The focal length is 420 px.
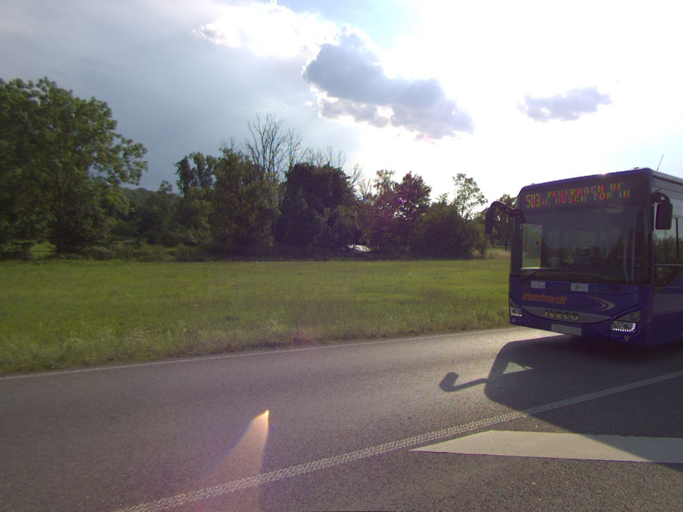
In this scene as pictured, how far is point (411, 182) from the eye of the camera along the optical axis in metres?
66.0

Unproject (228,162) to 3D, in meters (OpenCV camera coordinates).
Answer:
(-14.34, -11.40, 54.22)

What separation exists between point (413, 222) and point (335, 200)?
14.6m

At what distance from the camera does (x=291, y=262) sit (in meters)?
37.1

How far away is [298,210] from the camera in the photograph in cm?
4996

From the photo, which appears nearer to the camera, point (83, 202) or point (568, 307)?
point (568, 307)

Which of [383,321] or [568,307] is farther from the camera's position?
[383,321]

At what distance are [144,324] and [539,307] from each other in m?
8.90

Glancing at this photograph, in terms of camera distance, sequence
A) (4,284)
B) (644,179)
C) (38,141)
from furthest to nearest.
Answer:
(38,141), (4,284), (644,179)

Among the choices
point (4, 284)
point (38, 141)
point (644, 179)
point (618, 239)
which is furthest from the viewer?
point (38, 141)

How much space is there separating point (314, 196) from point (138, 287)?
36.6m

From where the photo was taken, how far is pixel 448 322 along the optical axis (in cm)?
969

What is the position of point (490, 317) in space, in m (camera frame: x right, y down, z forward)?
(3.76, 1.49, 10.38)

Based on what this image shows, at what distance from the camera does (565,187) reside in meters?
8.21

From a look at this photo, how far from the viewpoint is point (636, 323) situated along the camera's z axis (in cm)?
680

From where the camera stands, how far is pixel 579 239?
374 inches

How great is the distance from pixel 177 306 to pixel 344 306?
4573mm

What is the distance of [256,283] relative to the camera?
21.1m

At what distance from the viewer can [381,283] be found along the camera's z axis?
22.7 metres

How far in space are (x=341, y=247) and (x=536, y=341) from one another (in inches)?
1774

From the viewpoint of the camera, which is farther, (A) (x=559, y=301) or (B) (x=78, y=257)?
(B) (x=78, y=257)

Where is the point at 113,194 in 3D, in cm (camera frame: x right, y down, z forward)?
(-2037, -529, 3877)

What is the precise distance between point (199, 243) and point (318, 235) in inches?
528
